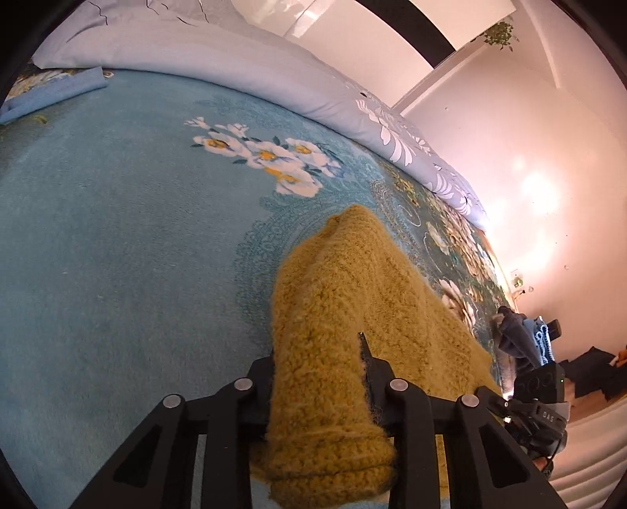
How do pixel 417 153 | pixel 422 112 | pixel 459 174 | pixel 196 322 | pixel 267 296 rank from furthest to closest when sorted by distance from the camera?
pixel 422 112
pixel 459 174
pixel 417 153
pixel 267 296
pixel 196 322

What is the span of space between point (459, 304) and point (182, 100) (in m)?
0.563

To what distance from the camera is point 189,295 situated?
0.473 feet

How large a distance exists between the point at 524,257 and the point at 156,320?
2.395 m

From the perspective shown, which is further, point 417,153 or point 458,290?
point 417,153

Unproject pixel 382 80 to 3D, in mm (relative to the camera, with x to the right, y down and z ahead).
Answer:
(488, -1475, 1323)

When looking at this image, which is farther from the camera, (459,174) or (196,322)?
(459,174)

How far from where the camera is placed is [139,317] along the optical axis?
0.116 meters

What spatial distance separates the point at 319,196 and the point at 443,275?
0.895ft

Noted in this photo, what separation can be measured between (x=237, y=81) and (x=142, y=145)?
0.797ft

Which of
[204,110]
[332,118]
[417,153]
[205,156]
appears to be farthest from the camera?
[417,153]

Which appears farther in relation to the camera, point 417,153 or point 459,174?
point 459,174

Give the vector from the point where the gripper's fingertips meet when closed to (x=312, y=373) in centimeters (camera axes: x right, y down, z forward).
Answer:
(-0.2, -0.1, -5.2)

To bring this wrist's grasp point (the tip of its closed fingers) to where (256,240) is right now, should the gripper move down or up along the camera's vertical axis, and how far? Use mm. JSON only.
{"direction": "up", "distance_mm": 65}

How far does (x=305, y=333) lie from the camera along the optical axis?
0.304 ft

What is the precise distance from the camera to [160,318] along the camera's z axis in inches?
4.91

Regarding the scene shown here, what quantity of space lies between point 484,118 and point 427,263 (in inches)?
113.94

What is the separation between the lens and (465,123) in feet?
6.699

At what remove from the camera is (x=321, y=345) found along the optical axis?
8.9cm

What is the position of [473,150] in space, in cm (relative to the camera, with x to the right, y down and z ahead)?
(173.4, -140.7, 199.8)

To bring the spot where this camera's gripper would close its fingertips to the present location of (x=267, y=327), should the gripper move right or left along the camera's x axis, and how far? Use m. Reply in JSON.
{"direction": "left", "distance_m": 0.036}

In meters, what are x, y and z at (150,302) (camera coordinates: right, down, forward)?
(-0.105, 0.016, 0.125)

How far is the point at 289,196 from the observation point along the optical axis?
25.7 cm

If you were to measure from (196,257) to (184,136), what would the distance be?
16.1cm

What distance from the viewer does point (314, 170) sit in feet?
1.026

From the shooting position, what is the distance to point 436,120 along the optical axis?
7.819 ft

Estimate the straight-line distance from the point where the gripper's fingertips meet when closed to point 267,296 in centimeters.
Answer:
6.6
